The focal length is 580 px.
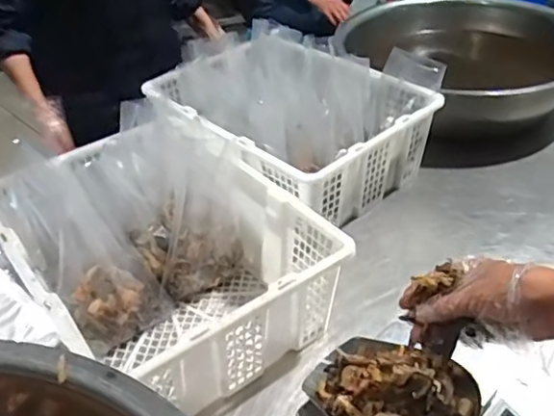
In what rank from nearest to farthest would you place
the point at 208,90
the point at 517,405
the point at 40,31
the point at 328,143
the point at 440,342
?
the point at 440,342
the point at 517,405
the point at 328,143
the point at 208,90
the point at 40,31

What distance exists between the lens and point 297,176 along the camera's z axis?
878 millimetres

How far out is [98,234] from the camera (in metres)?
0.82

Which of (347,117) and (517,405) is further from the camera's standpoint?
(347,117)

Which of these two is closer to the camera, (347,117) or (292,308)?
(292,308)

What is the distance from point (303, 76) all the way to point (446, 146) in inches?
12.59

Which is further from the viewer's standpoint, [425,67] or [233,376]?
[425,67]

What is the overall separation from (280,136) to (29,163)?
0.41m

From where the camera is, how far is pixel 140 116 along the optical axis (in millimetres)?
979

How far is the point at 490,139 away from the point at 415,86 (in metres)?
0.24

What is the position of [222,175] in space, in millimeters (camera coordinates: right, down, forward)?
(-87, -52, 920)

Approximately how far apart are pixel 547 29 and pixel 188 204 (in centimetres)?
101.4

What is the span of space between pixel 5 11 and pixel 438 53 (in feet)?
3.50

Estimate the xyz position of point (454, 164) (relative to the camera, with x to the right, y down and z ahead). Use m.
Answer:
(0.354, -0.087, 1.149)

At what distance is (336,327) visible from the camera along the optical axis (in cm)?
84.9

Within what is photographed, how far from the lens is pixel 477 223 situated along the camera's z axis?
3.303 feet

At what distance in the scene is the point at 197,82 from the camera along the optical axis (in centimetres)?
116.8

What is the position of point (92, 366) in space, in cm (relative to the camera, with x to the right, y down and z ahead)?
(-18.3, 15.7, 57.1)

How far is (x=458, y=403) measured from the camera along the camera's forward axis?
0.58 metres

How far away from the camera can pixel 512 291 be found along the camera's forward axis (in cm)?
46.6

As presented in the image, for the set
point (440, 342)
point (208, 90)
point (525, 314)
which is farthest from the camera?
point (208, 90)

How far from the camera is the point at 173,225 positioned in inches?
35.08

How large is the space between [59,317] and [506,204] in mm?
782
